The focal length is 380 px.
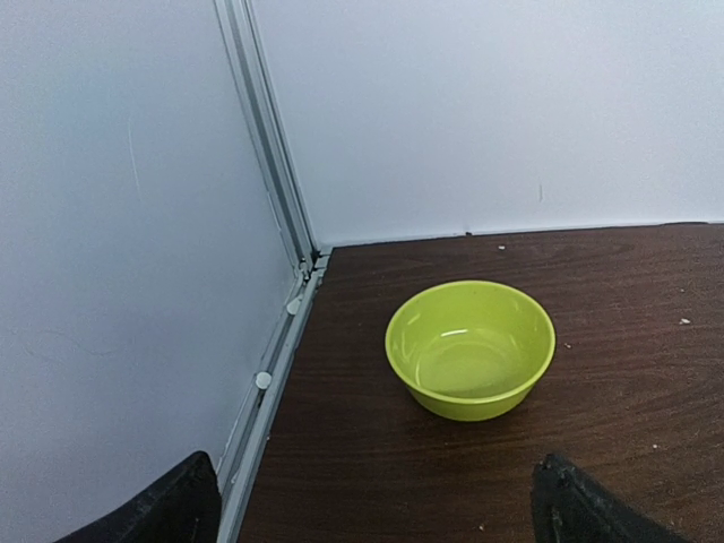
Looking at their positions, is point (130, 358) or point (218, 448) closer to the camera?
point (130, 358)

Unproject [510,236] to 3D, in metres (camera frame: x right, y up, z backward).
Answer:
(0.162, 0.054, -0.422)

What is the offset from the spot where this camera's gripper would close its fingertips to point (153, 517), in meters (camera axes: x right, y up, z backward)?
(-0.048, 0.003, 0.031)

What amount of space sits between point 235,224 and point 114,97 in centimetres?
18.3

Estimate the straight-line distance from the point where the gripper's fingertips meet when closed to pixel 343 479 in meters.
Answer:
0.156

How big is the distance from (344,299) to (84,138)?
278 millimetres

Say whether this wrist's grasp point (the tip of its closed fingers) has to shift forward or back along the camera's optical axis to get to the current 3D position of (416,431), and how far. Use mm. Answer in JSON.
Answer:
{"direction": "forward", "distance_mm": 156}

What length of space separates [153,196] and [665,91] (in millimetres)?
543

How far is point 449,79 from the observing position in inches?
14.49

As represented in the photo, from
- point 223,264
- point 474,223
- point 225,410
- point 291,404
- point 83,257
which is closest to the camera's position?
point 83,257

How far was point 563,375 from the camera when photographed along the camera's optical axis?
10.17 inches

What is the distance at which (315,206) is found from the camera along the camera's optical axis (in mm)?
478

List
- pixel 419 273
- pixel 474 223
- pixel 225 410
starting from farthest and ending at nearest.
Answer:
pixel 474 223
pixel 419 273
pixel 225 410

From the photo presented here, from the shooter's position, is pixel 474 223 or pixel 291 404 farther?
pixel 474 223

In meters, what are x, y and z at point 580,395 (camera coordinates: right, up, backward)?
(0.152, -0.082, -0.241)

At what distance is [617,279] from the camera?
32.8 centimetres

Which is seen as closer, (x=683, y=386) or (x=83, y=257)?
(x=83, y=257)

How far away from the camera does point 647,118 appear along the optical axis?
34.5 cm

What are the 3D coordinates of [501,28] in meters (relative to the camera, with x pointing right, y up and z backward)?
(0.138, 0.269, -0.326)

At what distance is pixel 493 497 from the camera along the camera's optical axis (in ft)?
0.650

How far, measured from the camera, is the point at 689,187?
14.81 inches

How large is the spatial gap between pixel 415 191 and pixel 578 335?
25.7 centimetres

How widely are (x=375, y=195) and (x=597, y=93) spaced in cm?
29.8

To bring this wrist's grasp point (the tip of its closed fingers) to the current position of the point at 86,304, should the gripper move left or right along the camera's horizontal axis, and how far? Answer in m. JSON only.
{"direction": "left", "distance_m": 0.171}

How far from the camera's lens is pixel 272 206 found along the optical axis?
44.9cm

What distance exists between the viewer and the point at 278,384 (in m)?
0.317

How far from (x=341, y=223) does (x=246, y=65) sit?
0.231 m
